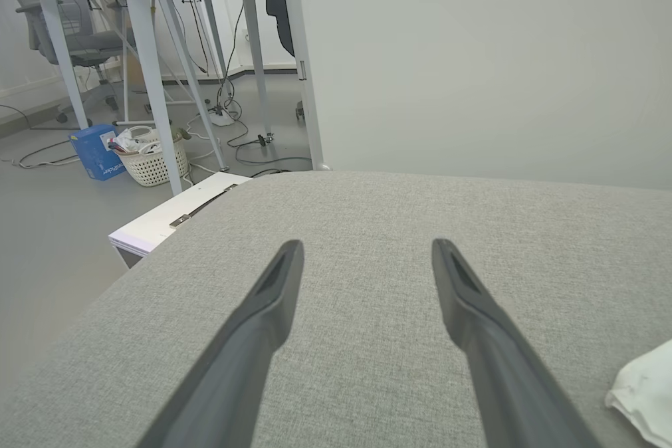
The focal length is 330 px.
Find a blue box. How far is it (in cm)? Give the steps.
Location: (94, 149)
Edges: (90, 126), (109, 178)
Apparent size = √((109 − 90)² + (178 − 126)²) = 55 px
Real size ≈ 21.5 cm
Depth = focal length × real size / apparent size = 330 × 21.5 / 55 = 129.0 cm
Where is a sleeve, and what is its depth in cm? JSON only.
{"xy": [661, 393], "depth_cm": 16.2}
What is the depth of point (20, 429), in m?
0.187
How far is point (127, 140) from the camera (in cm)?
120.8
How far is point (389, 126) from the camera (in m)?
0.622
